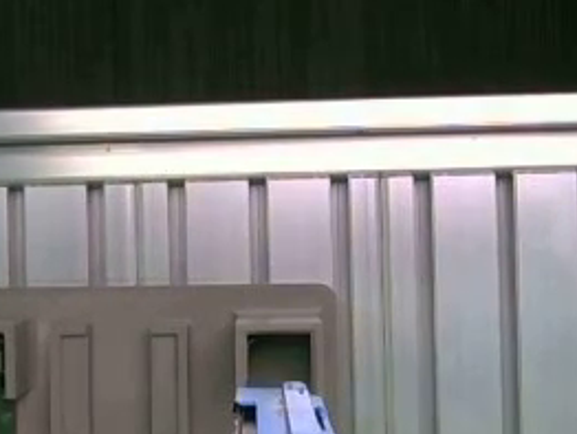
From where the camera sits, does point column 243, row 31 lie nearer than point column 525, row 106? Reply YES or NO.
NO
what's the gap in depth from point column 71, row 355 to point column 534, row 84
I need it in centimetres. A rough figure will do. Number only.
85
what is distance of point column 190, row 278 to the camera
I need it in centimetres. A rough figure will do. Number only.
42
